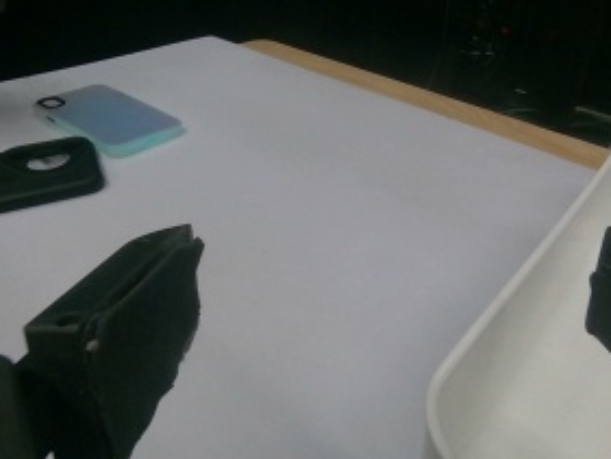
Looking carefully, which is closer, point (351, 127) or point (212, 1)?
point (351, 127)

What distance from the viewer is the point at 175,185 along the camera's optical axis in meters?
0.367

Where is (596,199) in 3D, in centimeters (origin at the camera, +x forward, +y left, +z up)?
(20.5, -13.3, 1.4)

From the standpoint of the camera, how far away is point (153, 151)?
16.19 inches

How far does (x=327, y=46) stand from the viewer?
1.640 m

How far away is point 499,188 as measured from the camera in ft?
1.186

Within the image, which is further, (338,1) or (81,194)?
(338,1)

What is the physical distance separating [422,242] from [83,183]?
24.5 centimetres

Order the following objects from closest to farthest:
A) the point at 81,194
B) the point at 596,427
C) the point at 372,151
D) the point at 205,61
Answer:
1. the point at 596,427
2. the point at 81,194
3. the point at 372,151
4. the point at 205,61

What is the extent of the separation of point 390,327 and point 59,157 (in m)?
0.296

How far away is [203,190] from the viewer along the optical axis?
1.184 feet

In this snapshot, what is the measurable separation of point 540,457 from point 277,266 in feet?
0.557

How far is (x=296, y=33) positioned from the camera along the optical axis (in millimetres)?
1630

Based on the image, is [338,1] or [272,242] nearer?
[272,242]

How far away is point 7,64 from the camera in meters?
1.043

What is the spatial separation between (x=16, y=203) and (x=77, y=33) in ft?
3.161

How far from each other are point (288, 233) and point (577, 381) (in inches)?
7.39

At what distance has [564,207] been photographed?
339 millimetres

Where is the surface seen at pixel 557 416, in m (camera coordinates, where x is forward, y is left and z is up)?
(0.205, -0.114, -0.085)

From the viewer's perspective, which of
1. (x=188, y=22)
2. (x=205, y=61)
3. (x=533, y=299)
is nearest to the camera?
(x=533, y=299)

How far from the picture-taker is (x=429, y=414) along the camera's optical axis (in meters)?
0.109

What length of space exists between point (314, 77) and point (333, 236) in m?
0.308

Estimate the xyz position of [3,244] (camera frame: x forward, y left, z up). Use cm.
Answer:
(31.2, 18.9, -0.9)
